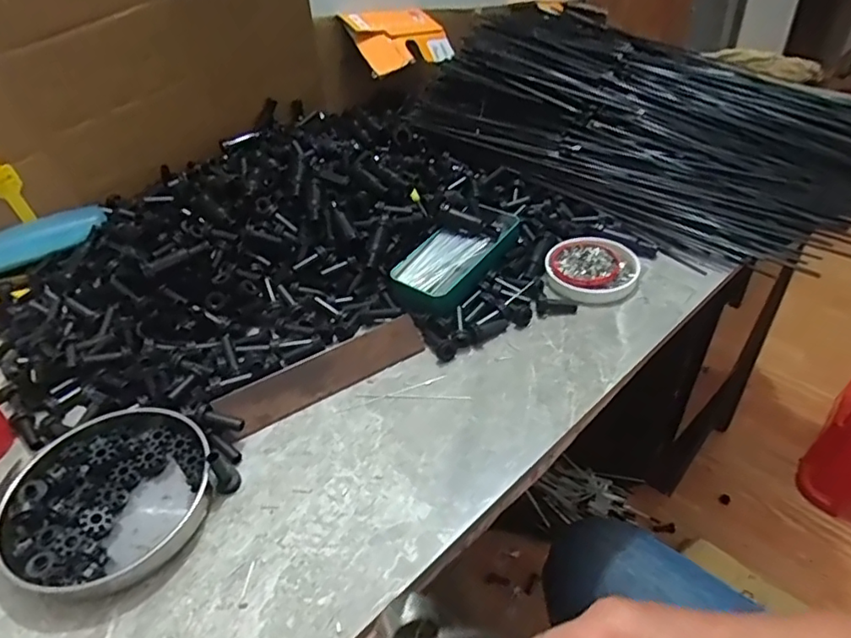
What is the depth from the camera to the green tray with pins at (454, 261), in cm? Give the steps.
Opposite edges: (503, 211), (405, 309)
Real size across the view ≈ 13.8 cm
Size in pixels = √((503 − 405)² + (309 − 211)²) = 139 px
Focal length ≈ 590 px
Depth = focal length × real size ÷ size in pixels = 590 × 13.8 ÷ 139 = 58.6 cm
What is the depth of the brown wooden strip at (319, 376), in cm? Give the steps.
Opposite edges: (231, 416), (415, 326)
Real size across the view ≈ 17.1 cm
Size in pixels = √((415 − 231)² + (416 − 326)²) = 205 px
Depth = focal length × real size ÷ size in pixels = 590 × 17.1 ÷ 205 = 49.2 cm
